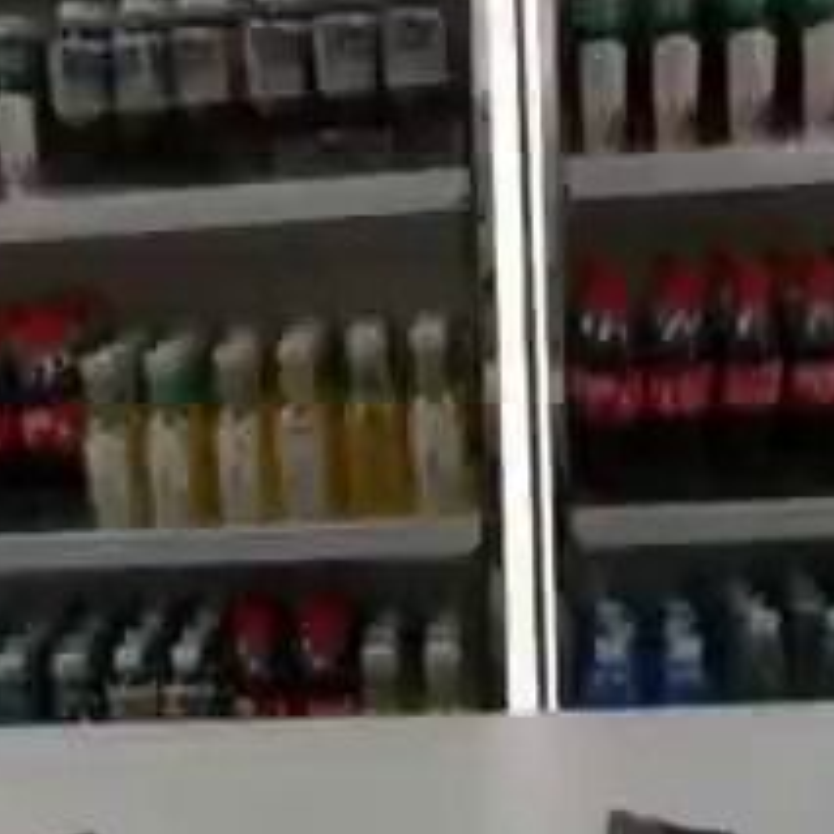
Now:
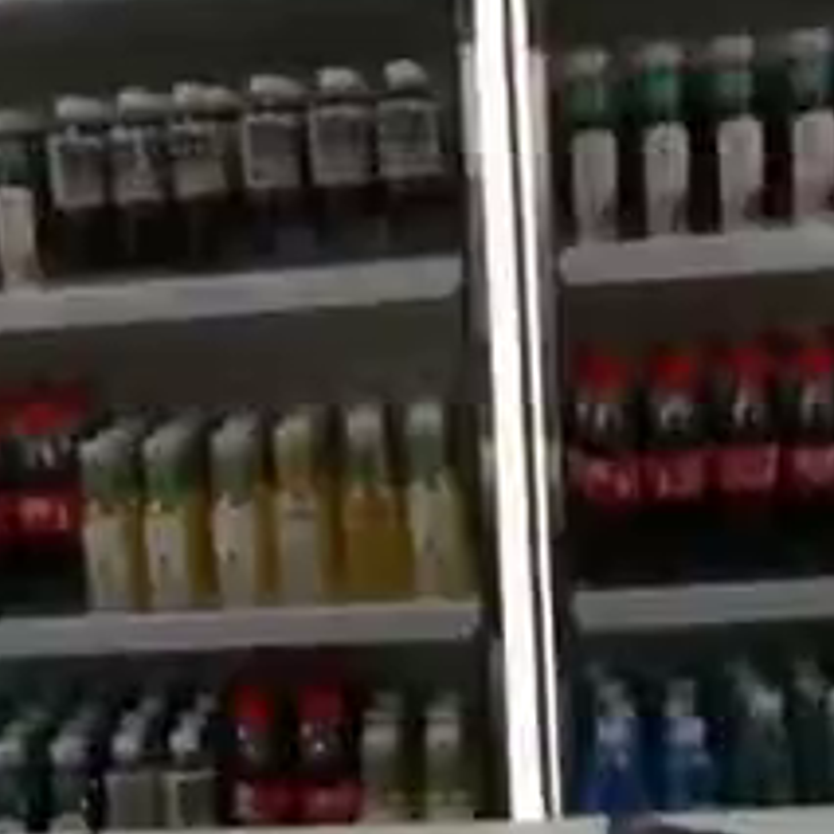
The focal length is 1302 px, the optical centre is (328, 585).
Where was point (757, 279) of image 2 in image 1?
[764, 195]
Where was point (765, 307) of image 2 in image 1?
[771, 223]
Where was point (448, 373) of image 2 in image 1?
[451, 288]
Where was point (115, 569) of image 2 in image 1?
[117, 484]
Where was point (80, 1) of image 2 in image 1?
out of view
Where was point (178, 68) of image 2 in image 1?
out of view
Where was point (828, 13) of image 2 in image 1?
out of view
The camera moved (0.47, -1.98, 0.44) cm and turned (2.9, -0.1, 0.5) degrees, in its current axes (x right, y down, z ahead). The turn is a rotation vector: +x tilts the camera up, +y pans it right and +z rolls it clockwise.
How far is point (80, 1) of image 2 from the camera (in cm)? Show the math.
Same point in image 1: out of view, so can't triangulate
Depth by eye ≈ 138.7 cm
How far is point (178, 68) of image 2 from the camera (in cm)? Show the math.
Same point in image 1: out of view, so can't triangulate
Depth by eye ≈ 160.5 cm
